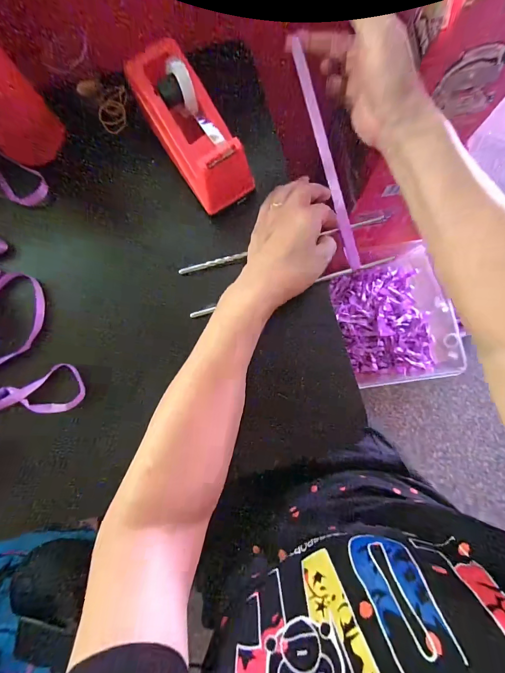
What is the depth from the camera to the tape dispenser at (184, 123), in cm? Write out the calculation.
Edges: (141, 52), (237, 202)
Physical size across the view ~ 17.7 cm
Apparent size = sqrt((237 - 141)**2 + (202 - 52)**2) = 178 px
Focal length ~ 310 px
Depth = focal length * physical size / apparent size = 310 * 17.7 / 178 = 30.8 cm
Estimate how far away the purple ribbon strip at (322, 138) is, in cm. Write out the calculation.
Edges: (293, 35), (355, 270)
Physical size across the view ~ 24.7 cm
Apparent size = sqrt((355 - 293)**2 + (270 - 35)**2) = 243 px
Depth = focal length * physical size / apparent size = 310 * 24.7 / 243 = 31.5 cm
